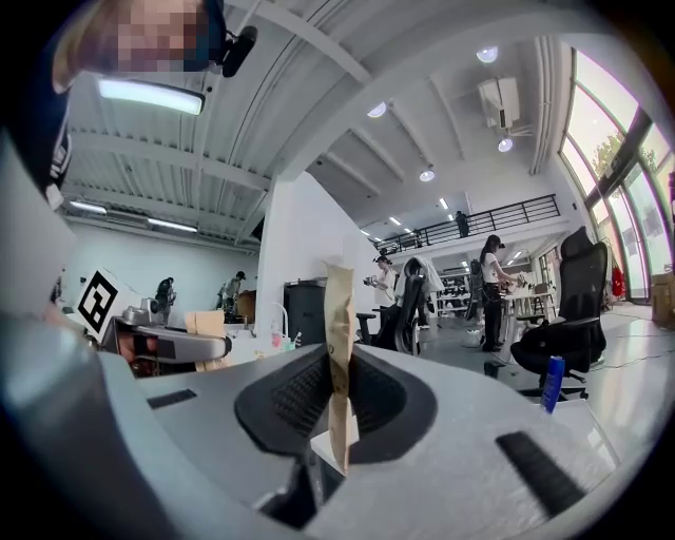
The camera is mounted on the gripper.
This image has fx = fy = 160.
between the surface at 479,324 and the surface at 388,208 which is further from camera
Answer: The surface at 388,208
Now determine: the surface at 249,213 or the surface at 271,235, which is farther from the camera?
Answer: The surface at 249,213
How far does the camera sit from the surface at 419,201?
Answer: Approx. 5.92 m
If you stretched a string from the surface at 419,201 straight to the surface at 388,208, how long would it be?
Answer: Approx. 1.43 m
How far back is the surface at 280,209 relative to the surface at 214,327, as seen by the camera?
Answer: Approx. 1.61 m
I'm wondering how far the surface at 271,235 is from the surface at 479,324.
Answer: Approx. 4.79 m
